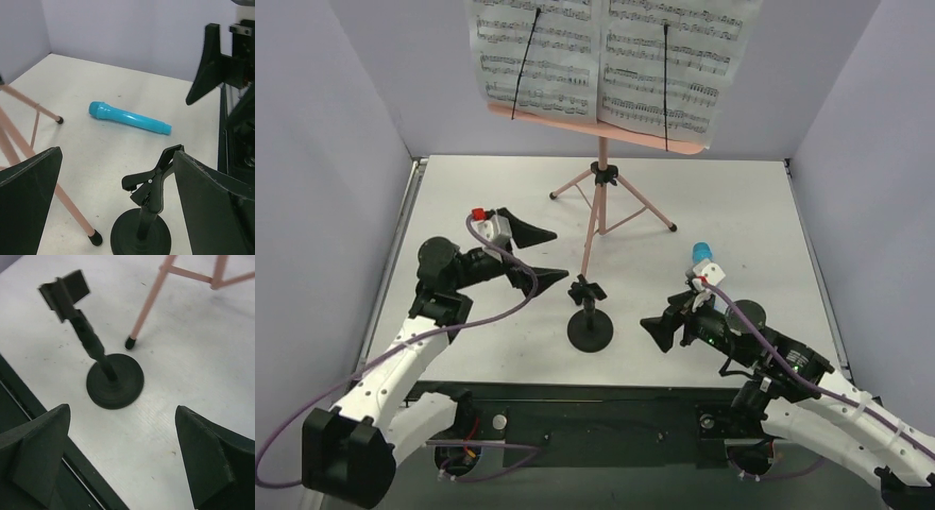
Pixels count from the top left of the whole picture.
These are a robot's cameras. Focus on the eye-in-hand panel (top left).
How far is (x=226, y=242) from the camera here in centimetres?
7.2

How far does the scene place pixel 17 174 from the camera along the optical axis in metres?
0.093

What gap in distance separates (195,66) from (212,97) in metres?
0.153

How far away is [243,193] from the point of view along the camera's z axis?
0.075m

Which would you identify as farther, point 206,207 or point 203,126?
point 203,126

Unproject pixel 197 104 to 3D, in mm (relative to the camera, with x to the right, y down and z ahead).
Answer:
(223, -74, 670)

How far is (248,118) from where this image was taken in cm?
27.5

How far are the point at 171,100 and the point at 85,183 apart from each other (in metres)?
0.387

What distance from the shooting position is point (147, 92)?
70.6 cm

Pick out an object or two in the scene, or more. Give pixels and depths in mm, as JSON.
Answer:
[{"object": "blue microphone", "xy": [129, 118], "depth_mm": 570}]

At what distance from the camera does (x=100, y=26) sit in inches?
30.71

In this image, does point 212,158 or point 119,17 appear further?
point 119,17

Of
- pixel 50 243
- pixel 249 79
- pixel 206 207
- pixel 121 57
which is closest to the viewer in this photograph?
pixel 206 207

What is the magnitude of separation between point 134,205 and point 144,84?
44.6cm

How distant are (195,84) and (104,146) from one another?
0.286 m

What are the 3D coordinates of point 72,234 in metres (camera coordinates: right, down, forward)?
(-0.102, 0.198, 0.379)

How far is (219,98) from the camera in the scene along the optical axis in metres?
0.699

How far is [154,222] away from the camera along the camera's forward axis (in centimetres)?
39.2
